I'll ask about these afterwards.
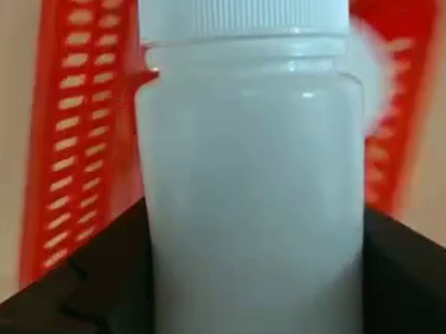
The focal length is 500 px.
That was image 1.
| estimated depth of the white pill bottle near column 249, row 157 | 79 millimeters |
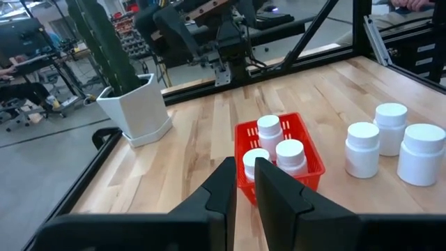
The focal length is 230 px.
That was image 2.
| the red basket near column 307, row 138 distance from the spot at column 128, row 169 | 375 millimeters |
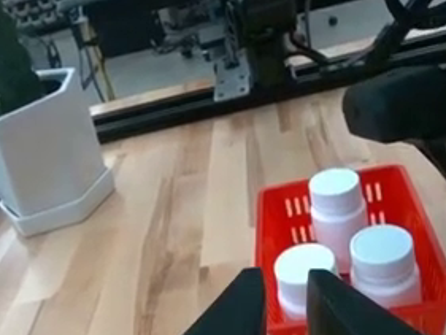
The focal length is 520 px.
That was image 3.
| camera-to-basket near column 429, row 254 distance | 302 millimeters |
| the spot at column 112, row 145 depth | 717 millimeters |
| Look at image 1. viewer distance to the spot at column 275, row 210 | 81 millimeters |
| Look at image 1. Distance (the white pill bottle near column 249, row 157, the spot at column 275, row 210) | 10 millimeters |
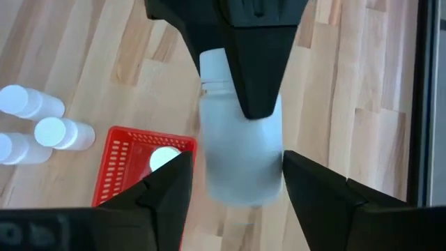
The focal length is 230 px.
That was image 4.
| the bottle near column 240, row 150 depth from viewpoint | 106 millimeters |
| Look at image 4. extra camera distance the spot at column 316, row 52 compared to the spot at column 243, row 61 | 294 millimeters |
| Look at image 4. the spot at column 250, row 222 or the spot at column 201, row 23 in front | The spot at column 201, row 23 |
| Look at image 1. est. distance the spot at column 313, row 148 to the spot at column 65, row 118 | 106 millimeters |
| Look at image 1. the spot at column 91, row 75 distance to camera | 172 millimeters |
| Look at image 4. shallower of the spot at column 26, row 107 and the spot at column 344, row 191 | The spot at column 344, row 191 |
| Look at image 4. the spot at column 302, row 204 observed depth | 88 millimeters |
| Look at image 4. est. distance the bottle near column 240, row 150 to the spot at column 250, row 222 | 287 millimeters |
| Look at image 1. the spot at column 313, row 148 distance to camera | 81 millimeters |
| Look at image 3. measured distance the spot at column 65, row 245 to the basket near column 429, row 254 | 362 millimeters |
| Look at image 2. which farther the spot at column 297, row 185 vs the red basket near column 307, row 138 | The red basket near column 307, row 138 |
